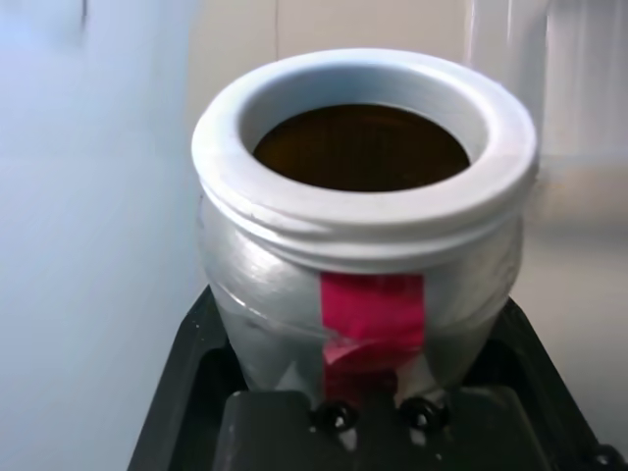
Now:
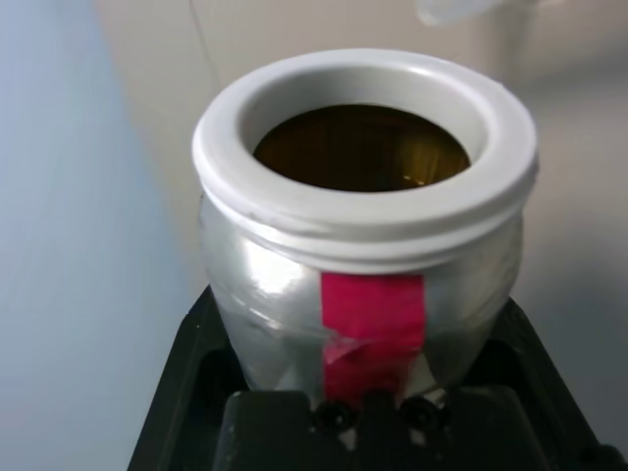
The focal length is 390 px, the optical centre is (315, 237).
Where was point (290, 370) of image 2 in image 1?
on the gripper
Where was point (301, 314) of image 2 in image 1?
moved
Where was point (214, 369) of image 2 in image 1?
on the gripper
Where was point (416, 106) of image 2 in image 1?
moved
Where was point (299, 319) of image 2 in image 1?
moved
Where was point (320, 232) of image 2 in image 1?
moved
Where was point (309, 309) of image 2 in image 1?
moved
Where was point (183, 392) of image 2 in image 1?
on the gripper
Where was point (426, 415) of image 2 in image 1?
on the gripper
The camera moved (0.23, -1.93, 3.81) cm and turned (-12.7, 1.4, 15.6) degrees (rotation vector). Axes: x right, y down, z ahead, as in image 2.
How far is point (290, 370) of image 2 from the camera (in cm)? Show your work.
Match in image 1: it moves with the camera, so can't triangulate
Estimated depth ~ 7.0 cm
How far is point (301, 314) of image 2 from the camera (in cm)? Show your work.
Match in image 1: it moved, so can't triangulate
Estimated depth ~ 6.1 cm
